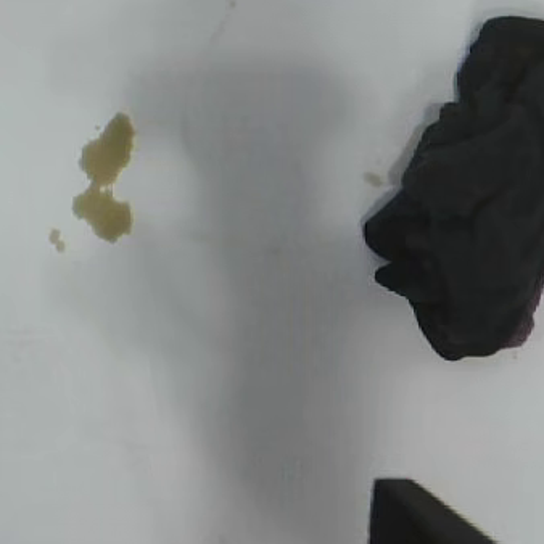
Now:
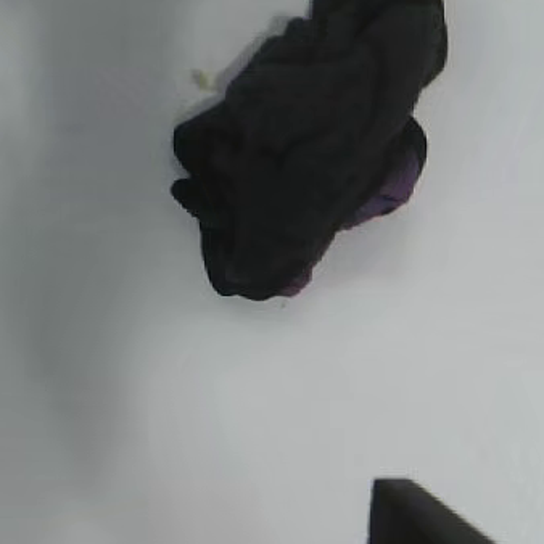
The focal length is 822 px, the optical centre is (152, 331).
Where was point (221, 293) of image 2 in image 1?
[447, 358]
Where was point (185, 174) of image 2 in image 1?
[385, 262]
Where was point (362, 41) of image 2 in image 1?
[515, 104]
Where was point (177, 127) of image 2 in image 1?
[365, 225]
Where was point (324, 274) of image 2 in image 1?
out of view
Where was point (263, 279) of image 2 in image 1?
[486, 334]
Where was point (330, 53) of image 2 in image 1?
[488, 123]
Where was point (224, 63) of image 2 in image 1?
[392, 159]
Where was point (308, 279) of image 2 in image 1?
[531, 325]
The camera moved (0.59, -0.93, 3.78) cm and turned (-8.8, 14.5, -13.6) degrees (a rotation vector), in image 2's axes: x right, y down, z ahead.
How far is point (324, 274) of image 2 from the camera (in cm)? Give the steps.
Match in image 1: out of view, so can't triangulate
Estimated depth: about 28.8 cm
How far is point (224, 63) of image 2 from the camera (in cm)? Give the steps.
Match in image 1: (392, 159)
Lens distortion: small
Corrected for the turn = (392, 159) rotated by (8.8, -14.5, 13.6) degrees = (232, 71)
Shift in x = 232 - 224 = 8 px, too small to triangulate
Estimated depth: about 29.5 cm
